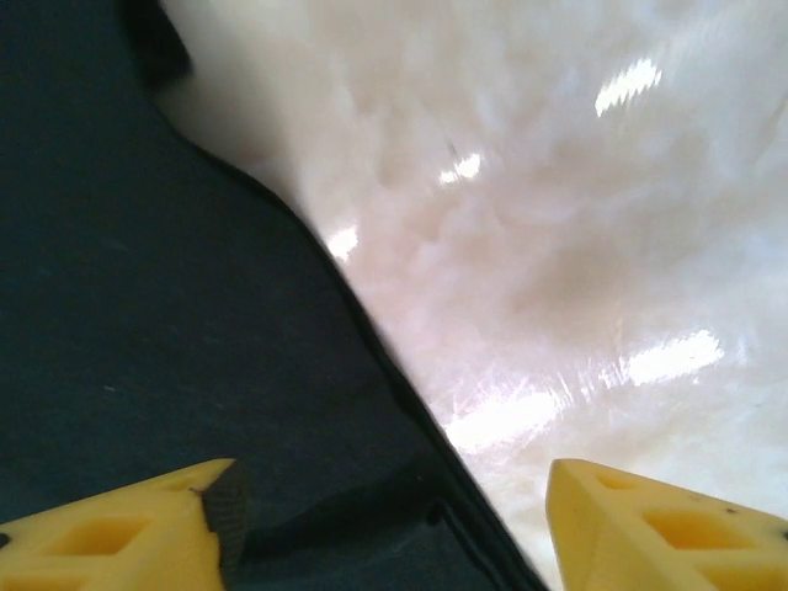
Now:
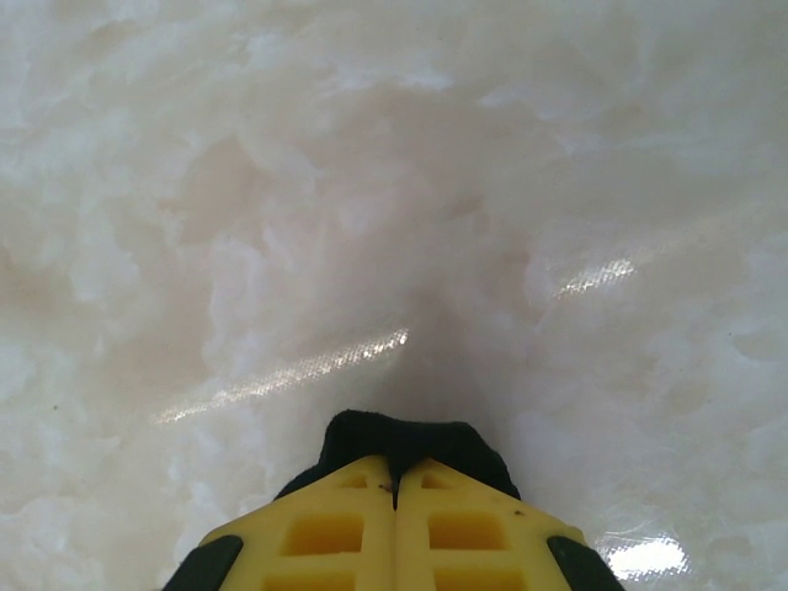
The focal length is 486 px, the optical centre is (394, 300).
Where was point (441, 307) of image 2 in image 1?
out of view
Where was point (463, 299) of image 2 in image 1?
out of view
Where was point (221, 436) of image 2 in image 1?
out of view
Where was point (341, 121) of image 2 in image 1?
out of view
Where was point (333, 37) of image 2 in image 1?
out of view
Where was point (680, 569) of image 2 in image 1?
out of view
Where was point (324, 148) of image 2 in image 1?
out of view
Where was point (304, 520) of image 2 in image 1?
on the gripper
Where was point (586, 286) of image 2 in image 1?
out of view
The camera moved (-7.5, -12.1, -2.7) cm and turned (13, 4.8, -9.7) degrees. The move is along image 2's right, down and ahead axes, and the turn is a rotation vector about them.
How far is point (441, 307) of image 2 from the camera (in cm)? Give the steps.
Match in image 1: out of view, so can't triangulate
Depth ≈ 14.2 cm
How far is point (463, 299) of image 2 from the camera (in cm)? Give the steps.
Match in image 1: out of view, so can't triangulate
Depth ≈ 14.1 cm
